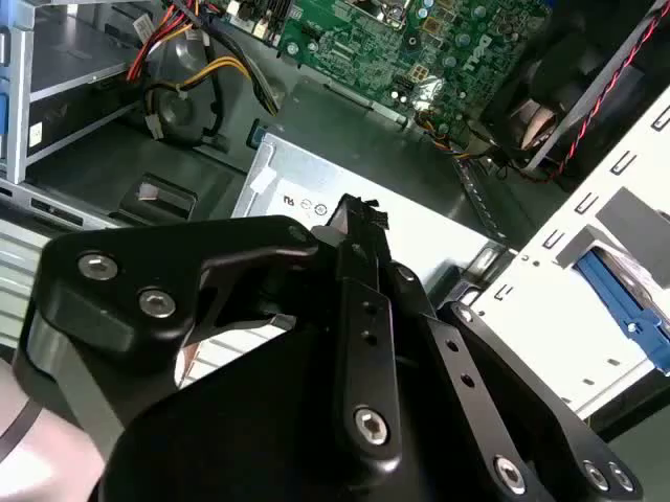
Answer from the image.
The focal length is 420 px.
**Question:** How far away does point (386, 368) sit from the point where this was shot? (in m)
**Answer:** ~0.077 metres.

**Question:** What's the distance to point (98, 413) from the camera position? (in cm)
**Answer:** ~6.5 centimetres.

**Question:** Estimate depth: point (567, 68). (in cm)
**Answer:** ~20.3 centimetres.

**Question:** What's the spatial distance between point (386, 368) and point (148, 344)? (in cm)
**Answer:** ~4.2 centimetres.

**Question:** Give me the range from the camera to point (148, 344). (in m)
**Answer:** ~0.066 metres.

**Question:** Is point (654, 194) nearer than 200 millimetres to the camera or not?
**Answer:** No.

